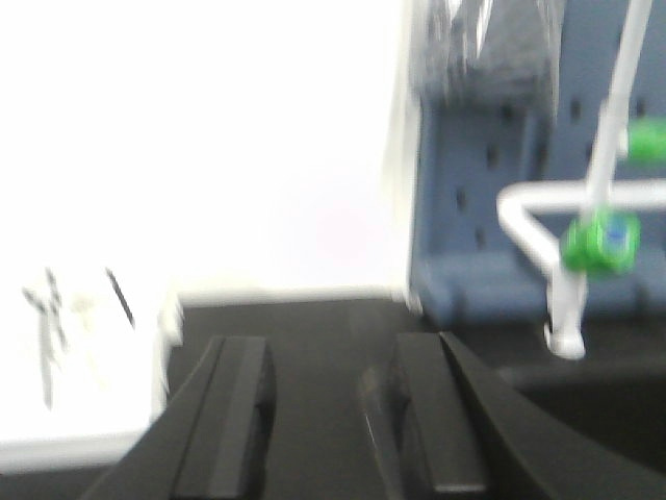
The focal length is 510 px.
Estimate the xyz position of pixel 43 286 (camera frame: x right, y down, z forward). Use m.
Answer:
(-0.334, 0.060, 0.606)

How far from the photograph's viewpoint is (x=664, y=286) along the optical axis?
68.0 centimetres

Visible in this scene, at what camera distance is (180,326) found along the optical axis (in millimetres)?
671

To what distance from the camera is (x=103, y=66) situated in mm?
587

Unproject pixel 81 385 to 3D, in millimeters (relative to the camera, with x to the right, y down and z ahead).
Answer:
(-234, 141, 490)

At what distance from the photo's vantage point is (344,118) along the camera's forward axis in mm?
637

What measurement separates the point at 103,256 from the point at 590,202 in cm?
57.6

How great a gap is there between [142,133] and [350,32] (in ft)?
0.90

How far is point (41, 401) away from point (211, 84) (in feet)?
1.23

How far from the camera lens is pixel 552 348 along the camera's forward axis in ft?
2.06

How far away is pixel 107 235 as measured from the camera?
0.66m

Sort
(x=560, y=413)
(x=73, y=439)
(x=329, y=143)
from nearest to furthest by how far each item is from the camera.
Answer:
(x=73, y=439), (x=560, y=413), (x=329, y=143)

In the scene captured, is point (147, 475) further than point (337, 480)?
No

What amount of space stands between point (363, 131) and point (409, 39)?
0.12m

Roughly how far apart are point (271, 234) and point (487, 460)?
61.4cm

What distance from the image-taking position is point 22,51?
573 mm

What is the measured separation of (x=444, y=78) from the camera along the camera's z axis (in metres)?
0.56

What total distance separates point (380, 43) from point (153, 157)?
11.99 inches

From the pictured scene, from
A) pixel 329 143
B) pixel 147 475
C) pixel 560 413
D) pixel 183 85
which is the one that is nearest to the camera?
pixel 147 475

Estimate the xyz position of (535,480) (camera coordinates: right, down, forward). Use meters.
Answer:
(0.026, 0.031, 0.066)

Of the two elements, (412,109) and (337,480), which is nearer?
(337,480)

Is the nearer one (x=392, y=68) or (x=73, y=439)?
(x=73, y=439)

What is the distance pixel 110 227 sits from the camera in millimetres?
656
